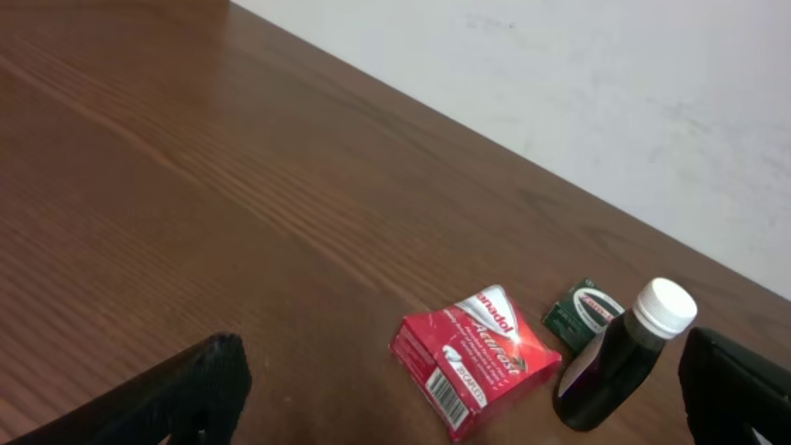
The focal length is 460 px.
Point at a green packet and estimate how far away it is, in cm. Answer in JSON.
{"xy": [580, 316], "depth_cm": 35.6}
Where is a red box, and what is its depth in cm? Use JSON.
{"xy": [467, 347], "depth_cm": 27.2}
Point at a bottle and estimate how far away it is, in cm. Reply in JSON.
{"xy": [611, 366], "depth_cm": 27.4}
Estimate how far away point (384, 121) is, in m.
0.565
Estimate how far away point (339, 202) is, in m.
0.402
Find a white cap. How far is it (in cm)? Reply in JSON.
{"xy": [665, 309], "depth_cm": 25.6}
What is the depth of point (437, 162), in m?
0.529
